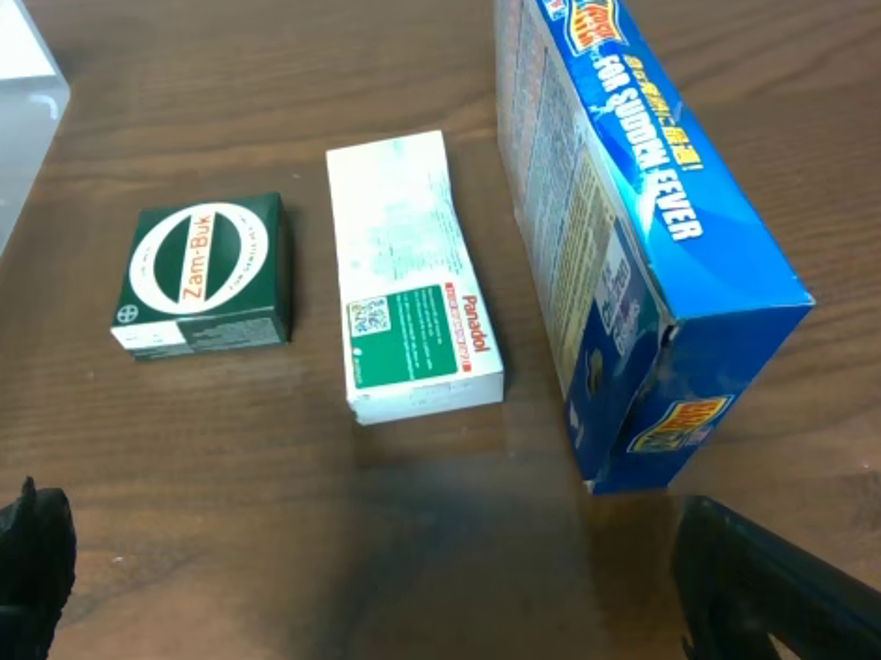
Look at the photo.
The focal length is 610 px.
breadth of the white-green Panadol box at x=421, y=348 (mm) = 47
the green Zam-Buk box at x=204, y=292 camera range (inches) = 9
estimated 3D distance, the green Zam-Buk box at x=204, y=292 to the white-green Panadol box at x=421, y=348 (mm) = 85
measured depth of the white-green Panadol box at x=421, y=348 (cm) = 20
